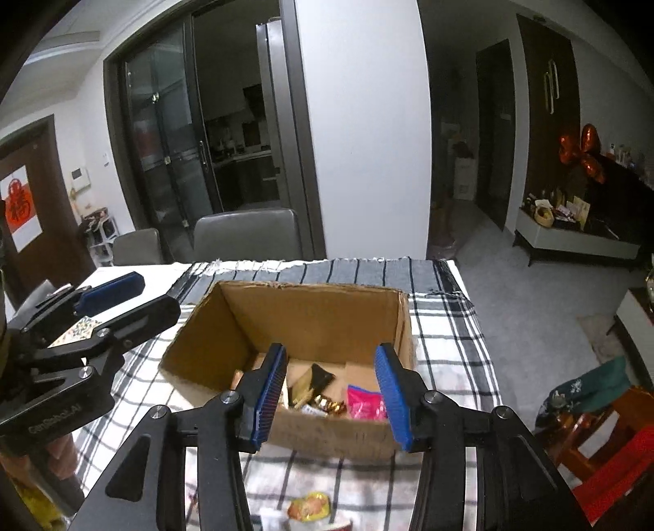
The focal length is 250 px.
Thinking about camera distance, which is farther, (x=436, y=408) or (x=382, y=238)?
(x=382, y=238)

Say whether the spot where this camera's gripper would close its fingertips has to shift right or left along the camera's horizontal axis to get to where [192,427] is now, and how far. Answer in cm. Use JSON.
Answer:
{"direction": "left", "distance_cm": 4.5}

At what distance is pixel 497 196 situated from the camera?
7.395 feet

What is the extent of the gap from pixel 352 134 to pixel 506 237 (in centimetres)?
199.4

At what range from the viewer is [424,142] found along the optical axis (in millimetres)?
1035

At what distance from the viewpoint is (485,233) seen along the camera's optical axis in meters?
2.172

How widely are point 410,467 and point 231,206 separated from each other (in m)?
3.610

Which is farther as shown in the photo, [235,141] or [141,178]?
[235,141]

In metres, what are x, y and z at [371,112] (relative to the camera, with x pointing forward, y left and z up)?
(0.989, -0.190, 0.796)

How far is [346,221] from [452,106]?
8.893ft

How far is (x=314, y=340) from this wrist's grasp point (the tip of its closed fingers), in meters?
0.208

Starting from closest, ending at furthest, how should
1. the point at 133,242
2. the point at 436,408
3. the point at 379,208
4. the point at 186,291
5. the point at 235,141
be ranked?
the point at 436,408
the point at 186,291
the point at 133,242
the point at 379,208
the point at 235,141

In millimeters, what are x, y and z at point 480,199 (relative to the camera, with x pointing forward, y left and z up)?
(2710, -1919, 1047)

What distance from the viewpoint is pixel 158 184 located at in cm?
146.1

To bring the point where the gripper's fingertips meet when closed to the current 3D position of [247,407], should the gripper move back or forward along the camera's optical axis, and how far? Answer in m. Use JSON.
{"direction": "back", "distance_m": 0.057}

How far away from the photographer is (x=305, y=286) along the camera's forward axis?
11.01 inches

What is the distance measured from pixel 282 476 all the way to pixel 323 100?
133.2cm

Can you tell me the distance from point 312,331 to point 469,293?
5.047 feet

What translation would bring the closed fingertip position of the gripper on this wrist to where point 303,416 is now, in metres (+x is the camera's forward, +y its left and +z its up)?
(0.028, 0.020, -0.057)

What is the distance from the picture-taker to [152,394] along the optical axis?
0.324 metres

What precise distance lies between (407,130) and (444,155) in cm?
232.4

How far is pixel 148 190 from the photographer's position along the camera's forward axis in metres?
1.498

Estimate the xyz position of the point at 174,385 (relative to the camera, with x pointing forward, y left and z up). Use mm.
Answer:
(200, 155, -104)

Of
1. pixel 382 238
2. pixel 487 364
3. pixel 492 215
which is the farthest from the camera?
pixel 492 215

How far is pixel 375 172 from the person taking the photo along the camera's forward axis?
117.1cm

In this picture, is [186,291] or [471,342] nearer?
[471,342]

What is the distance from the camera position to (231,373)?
0.325m
